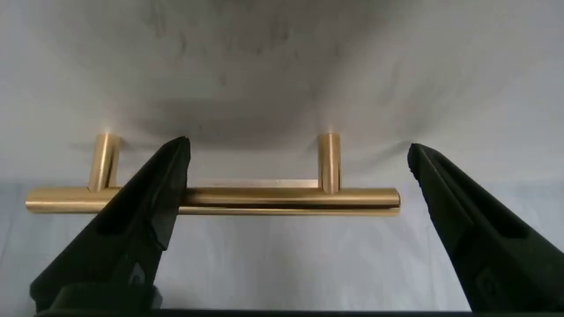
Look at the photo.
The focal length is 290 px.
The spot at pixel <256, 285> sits 20 in from the camera.
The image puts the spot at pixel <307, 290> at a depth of 20 in.
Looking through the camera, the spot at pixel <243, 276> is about 20 in away.
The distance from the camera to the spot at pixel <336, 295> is 20 in.
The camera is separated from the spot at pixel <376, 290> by 20 in.
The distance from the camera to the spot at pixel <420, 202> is 21 in.
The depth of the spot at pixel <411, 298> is 20 in.
